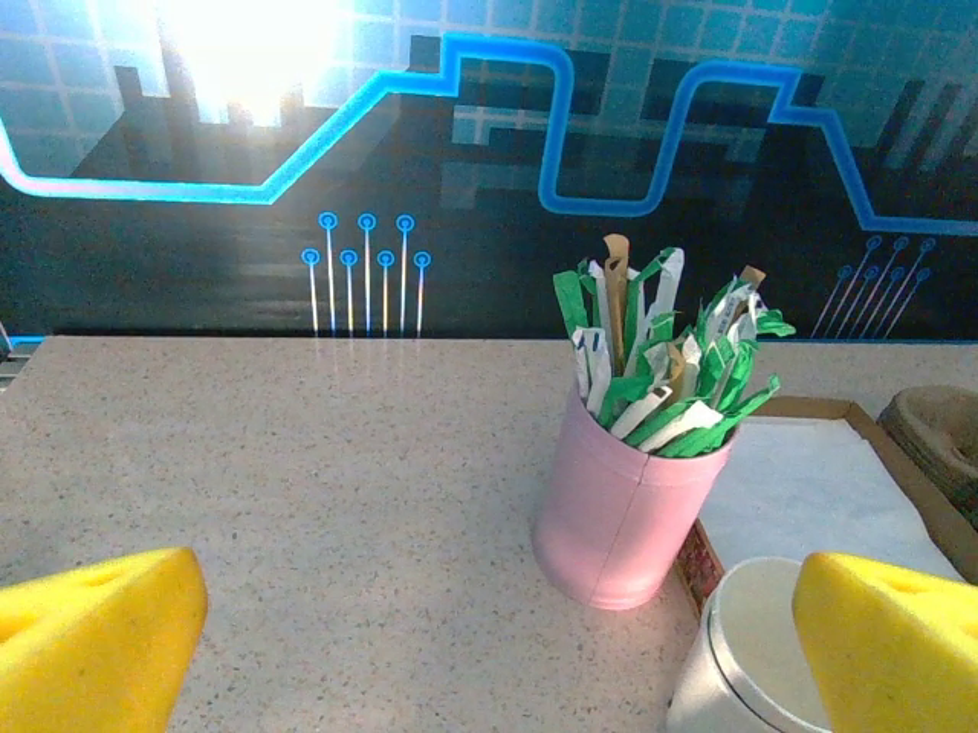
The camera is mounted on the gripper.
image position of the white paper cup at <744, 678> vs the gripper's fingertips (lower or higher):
lower
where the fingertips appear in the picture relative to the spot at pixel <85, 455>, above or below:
below
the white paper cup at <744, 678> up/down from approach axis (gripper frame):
down: 0.17 metres
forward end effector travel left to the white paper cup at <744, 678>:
0.10 metres
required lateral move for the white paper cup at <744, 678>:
right
